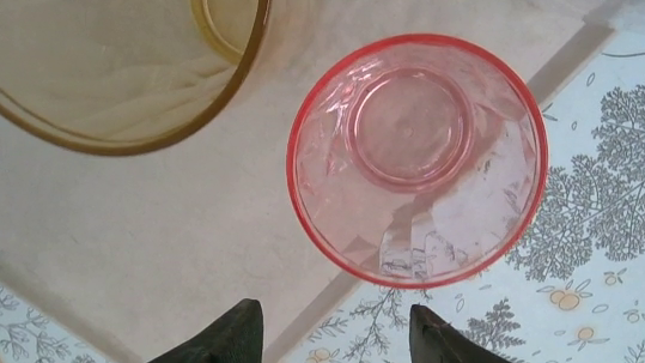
**Question:** If I wanted my jaws lined up with the tray @ (96,252), how far would I slide sideways? [mm] Digits only. Positive means right.
**Answer:** -147

**Question:** What depth does the camera see the tray @ (96,252) at? [mm] Digits only.
**Answer:** 287

